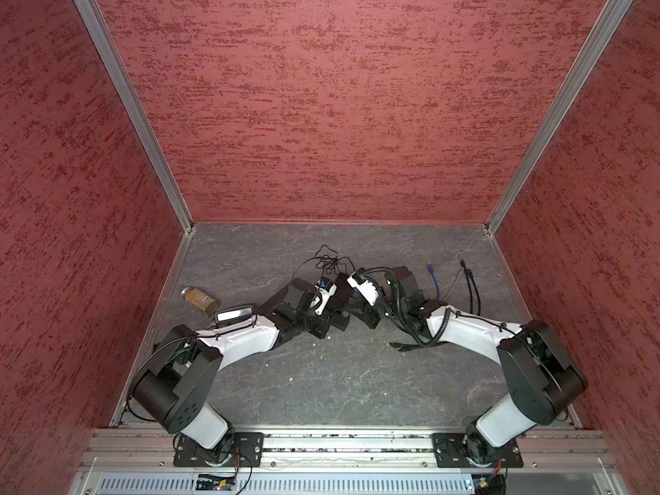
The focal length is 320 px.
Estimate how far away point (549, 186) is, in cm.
97.7
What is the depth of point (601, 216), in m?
0.788
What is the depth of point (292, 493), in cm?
70.2
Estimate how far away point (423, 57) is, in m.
0.816
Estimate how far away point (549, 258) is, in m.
0.966
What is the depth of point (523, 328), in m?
0.509
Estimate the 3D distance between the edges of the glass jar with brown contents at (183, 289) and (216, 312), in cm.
13.4
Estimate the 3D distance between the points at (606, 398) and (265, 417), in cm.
83.1
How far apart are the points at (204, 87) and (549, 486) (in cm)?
130.3
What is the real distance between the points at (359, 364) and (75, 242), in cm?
75.9
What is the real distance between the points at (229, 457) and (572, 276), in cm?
99.5
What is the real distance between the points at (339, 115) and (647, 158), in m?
0.721
